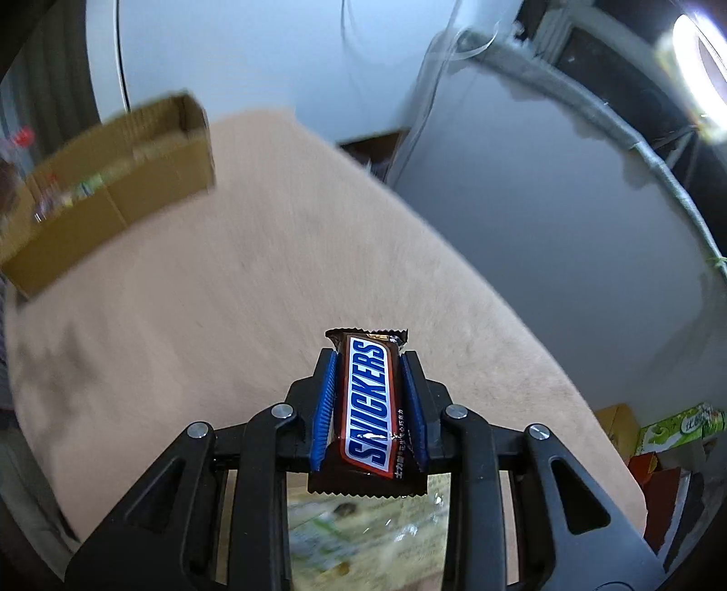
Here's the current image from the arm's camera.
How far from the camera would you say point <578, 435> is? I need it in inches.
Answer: About 7.5 in
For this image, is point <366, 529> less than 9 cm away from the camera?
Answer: No
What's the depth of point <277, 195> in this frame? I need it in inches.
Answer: About 10.4 in
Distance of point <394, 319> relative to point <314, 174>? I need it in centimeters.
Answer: About 18.4 cm
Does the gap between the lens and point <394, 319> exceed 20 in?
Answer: No
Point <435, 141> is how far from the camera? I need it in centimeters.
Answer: About 59.5 cm
